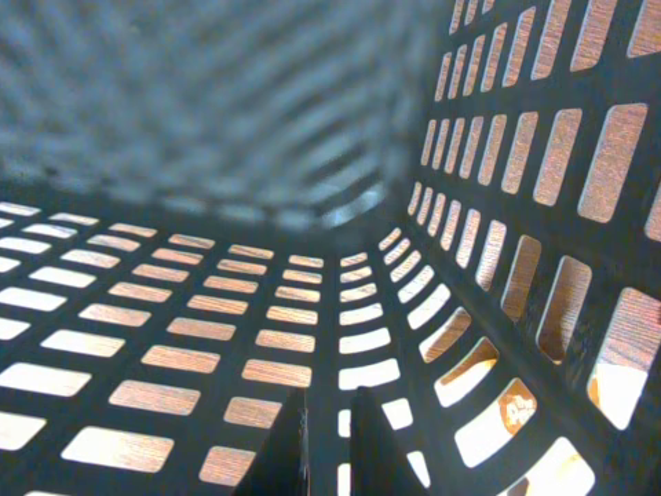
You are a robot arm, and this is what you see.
The 3D distance between the point at (160, 135) and the point at (138, 22) comes to 66 mm.
Comparing the point at (212, 172) with the point at (280, 438), the object at greater depth is the point at (212, 172).
The depth at the point at (227, 61) is 268 mm.
In camera coordinates, the point at (138, 22) has a depth of 265 mm.
